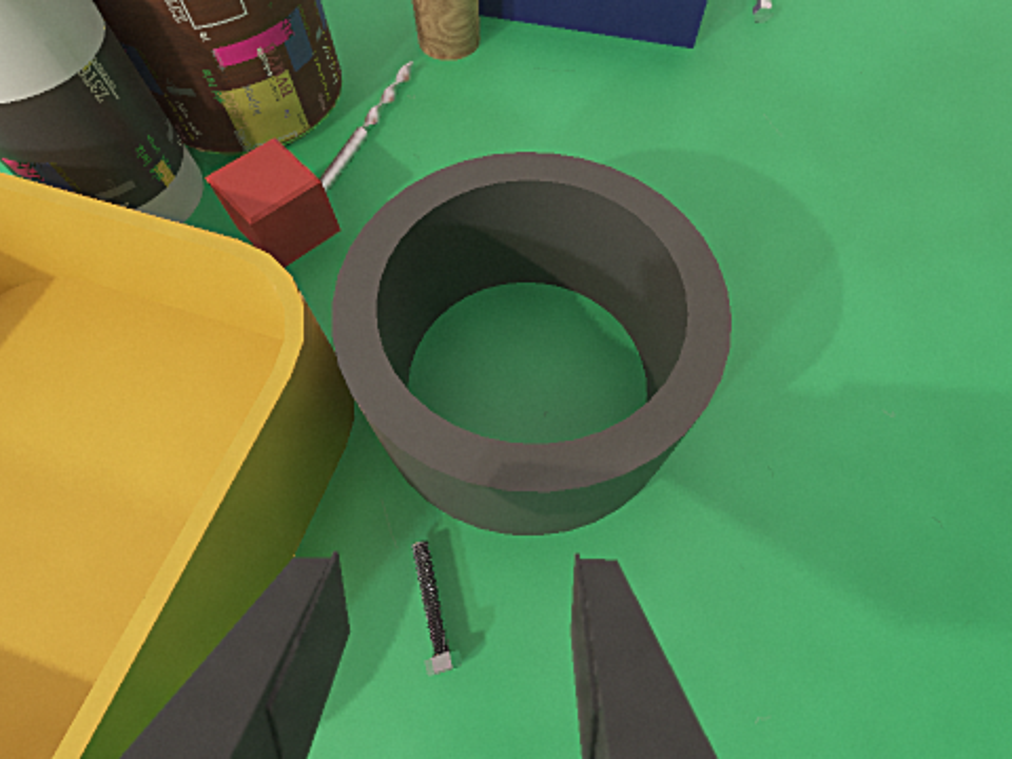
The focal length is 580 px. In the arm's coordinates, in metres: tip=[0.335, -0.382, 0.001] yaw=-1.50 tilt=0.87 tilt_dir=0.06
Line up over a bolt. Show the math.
Bolt: pixel (433, 612)
Going straight down, the gripper lands at: (479, 618)
Gap right in the picture: about -0.012 m
Gap up in the picture: about 0.001 m
Picture right, in the arm's axes = (cos(yaw), sin(yaw)) = (cos(-1.50), sin(-1.50)) = (0.071, -0.997)
Picture up, in the arm's axes = (-sin(yaw), cos(yaw)) = (0.997, 0.071)
Move = gap right * picture right + gap up * picture up = -0.012 * (0.071, -0.997) + 0.001 * (0.997, 0.071) = (0.000, 0.012) m
Target = tip + move = (0.335, -0.382) + (0.000, 0.012) = (0.335, -0.370) m
Distance to move = sqrt(0.000^2 + 0.012^2) = 0.012 m
Lined up to begin with (within 0.02 m)? 0.012 < 0.02, so yes
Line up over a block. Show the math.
Block: pixel (275, 201)
Going straight down, the gripper lands at: (479, 618)
Gap right in the picture: about -0.068 m
Gap up in the picture: about 0.118 m
Picture right, in the arm's axes = (cos(yaw), sin(yaw)) = (cos(-1.50), sin(-1.50)) = (0.071, -0.997)
Picture up, in the arm's axes = (-sin(yaw), cos(yaw)) = (0.997, 0.071)
Move = gap right * picture right + gap up * picture up = -0.068 * (0.071, -0.997) + 0.118 * (0.997, 0.071) = (0.113, 0.076) m
Target = tip + move = (0.335, -0.382) + (0.113, 0.076) = (0.448, -0.306) m
Distance to move = sqrt(0.113^2 + 0.076^2) = 0.136 m
Lined up to begin with (within 0.02 m)? 0.136 >= 0.02, so no
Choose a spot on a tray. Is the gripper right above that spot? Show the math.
Tray: pixel (62, 460)
Going straight down, the gripper lands at: (479, 618)
Gap right in the picture: about -0.122 m
Gap up in the picture: about 0.041 m
Picture right, in the arm's axes = (cos(yaw), sin(yaw)) = (cos(-1.50), sin(-1.50)) = (0.071, -0.997)
Picture up, in the arm's axes = (-sin(yaw), cos(yaw)) = (0.997, 0.071)
Move = gap right * picture right + gap up * picture up = -0.122 * (0.071, -0.997) + 0.041 * (0.997, 0.071) = (0.032, 0.125) m
Target = tip + move = (0.335, -0.382) + (0.032, 0.125) = (0.367, -0.257) m
Distance to move = sqrt(0.032^2 + 0.125^2) = 0.129 m
Lined up (within 0.02 m)? 0.129 >= 0.02, so no
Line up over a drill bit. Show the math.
Drill bit: pixel (361, 131)
Going straight down, the gripper lands at: (479, 618)
Gap right in the picture: about -0.053 m
Gap up in the picture: about 0.173 m
Picture right, in the arm's axes = (cos(yaw), sin(yaw)) = (cos(-1.50), sin(-1.50)) = (0.071, -0.997)
Picture up, in the arm's axes = (-sin(yaw), cos(yaw)) = (0.997, 0.071)
Move = gap right * picture right + gap up * picture up = -0.053 * (0.071, -0.997) + 0.173 * (0.997, 0.071) = (0.169, 0.065) m
Target = tip + move = (0.335, -0.382) + (0.169, 0.065) = (0.504, -0.317) m
Distance to move = sqrt(0.169^2 + 0.065^2) = 0.181 m
Lined up to begin with (within 0.02 m)? 0.181 >= 0.02, so no
